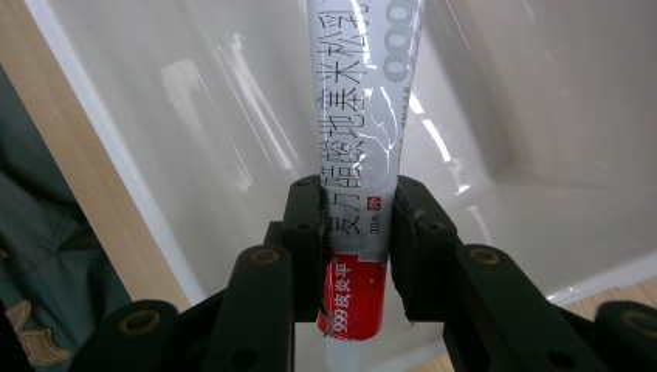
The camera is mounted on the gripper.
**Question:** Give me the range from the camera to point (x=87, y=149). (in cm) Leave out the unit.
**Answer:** 24.4

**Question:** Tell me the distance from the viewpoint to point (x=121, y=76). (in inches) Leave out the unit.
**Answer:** 5.5

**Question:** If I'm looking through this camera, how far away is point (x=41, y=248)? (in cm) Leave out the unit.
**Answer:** 33.0

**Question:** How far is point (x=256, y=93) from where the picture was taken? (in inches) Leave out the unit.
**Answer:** 8.9

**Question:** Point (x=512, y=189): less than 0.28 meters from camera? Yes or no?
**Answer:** Yes.

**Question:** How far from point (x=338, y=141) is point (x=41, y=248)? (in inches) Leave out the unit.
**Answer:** 15.0

